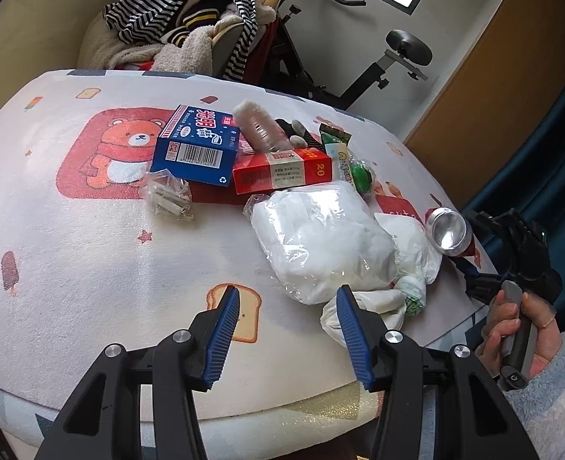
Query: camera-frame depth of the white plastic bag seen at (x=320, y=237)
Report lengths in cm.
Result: Approximately 16.3 centimeters
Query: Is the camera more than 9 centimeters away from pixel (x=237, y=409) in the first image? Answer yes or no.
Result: Yes
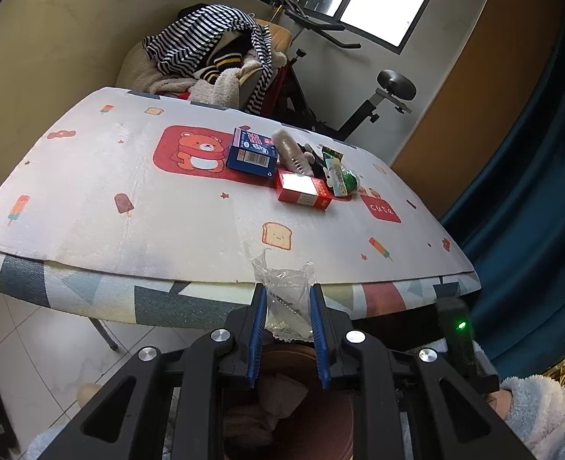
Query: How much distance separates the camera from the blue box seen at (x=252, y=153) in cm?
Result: Approximately 37.7 centimeters
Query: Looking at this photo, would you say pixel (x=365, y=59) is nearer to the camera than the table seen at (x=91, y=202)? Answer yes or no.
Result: No
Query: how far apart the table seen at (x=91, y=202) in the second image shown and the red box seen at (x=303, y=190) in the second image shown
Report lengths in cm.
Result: Approximately 31.0 centimeters
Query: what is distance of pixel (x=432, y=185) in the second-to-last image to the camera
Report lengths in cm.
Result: Approximately 49.4 centimeters
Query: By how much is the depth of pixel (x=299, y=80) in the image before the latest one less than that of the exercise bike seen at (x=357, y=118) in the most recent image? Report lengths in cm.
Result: 26.6 centimeters
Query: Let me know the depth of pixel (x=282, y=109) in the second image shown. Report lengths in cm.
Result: Approximately 121.2 centimeters
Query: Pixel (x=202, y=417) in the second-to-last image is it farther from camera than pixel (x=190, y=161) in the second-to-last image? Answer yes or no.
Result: No
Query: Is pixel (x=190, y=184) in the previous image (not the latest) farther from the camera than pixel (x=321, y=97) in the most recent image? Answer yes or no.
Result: No
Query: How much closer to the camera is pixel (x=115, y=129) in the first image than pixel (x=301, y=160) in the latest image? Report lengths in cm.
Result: 19.8 centimeters
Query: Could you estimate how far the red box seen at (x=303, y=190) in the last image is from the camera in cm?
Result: Approximately 38.0 centimeters
